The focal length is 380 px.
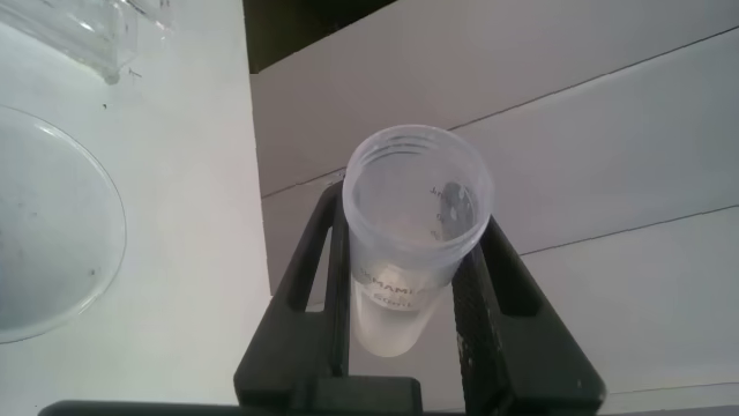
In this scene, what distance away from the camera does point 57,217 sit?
0.728 feet

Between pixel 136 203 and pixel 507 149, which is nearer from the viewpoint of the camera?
pixel 136 203

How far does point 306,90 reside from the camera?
49.14 inches

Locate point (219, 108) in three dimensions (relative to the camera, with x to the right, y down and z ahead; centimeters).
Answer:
(-15.5, -11.0, 39.6)

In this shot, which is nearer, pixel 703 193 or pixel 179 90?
pixel 179 90

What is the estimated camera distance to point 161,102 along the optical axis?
32.2 cm

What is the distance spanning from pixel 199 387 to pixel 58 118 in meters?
0.208

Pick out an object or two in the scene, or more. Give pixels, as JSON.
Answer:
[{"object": "tube", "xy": [417, 231]}]

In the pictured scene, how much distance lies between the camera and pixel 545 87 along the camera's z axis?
3.401ft

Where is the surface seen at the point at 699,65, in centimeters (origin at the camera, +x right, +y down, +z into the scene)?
(83.5, -36.8, 93.1)

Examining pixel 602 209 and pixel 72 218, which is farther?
pixel 602 209

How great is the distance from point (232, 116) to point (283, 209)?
2.909ft

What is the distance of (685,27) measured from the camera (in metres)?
0.944

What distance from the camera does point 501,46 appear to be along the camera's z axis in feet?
3.470

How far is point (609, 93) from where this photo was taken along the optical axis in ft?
3.248

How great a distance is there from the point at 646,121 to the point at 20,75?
119.6 cm

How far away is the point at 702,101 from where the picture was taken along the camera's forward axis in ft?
3.029

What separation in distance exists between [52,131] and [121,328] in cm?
13.2
